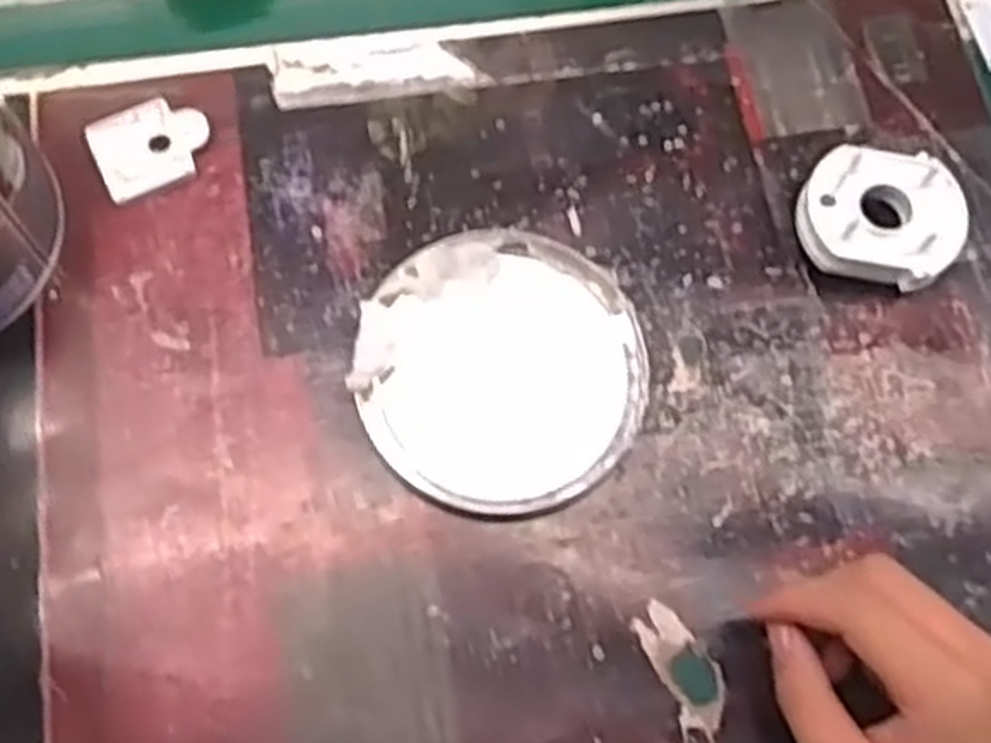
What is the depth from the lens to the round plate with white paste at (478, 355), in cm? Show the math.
Edge pixels: (344, 381), (649, 379)
Physical span parallel to the image plane ≈ 13.9 cm
Apparent span = √((649 − 344)² + (381 − 379)²) = 305 px
Focal length ≈ 1110 px
Depth = focal length × physical span ÷ apparent span = 1110 × 13.9 ÷ 305 = 50.6 cm
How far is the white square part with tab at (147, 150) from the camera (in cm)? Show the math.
Edge pixels: (96, 167), (209, 121)
Physical span parallel to the image plane ≈ 6.0 cm
Apparent span = √((209 − 96)² + (167 − 121)²) = 122 px
Depth = focal length × physical span ÷ apparent span = 1110 × 6.0 ÷ 122 = 54.6 cm
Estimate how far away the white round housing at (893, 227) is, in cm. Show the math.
Edge pixels: (794, 217), (970, 217)
Physical span parallel to the image plane ≈ 8.1 cm
Apparent span = 970 − 794 = 176 px
Depth = focal length × physical span ÷ apparent span = 1110 × 8.1 ÷ 176 = 51.1 cm
